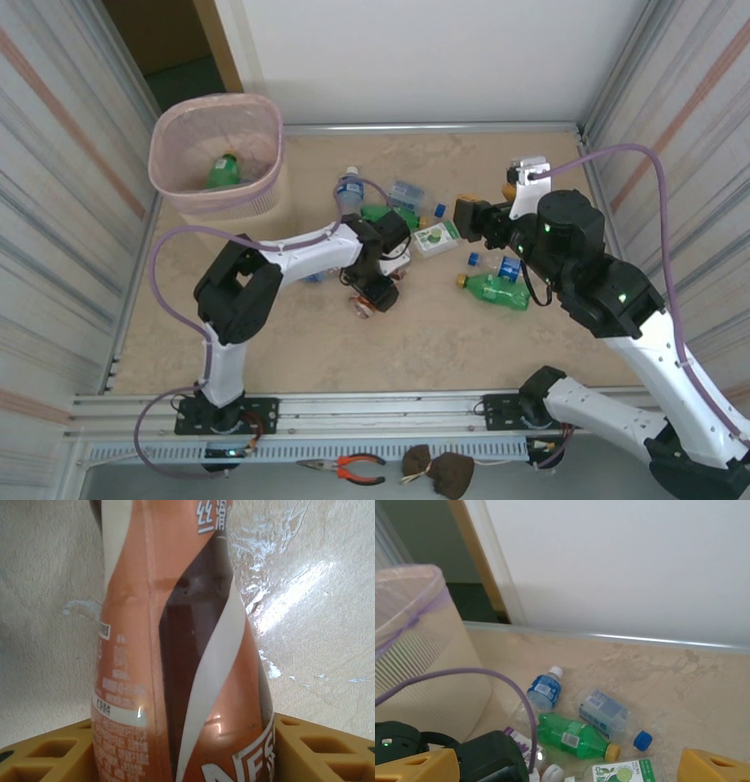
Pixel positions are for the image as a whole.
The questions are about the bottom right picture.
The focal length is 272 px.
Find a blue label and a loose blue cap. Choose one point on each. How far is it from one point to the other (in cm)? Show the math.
Blue label: at (603, 711), depth ≈ 49.8 cm
Loose blue cap: at (642, 740), depth ≈ 45.9 cm
Offset across the image ≈ 7.5 cm
Depth offset = 49.8 - 45.9 = 3.9 cm
Total distance = √(offset across the image² + depth offset²) = √(7.5² + 3.9²) = 8.5 cm
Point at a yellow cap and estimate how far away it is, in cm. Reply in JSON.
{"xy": [612, 752], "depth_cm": 44.7}
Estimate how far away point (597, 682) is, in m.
0.620
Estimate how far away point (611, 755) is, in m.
0.446
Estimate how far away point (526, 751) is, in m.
0.483
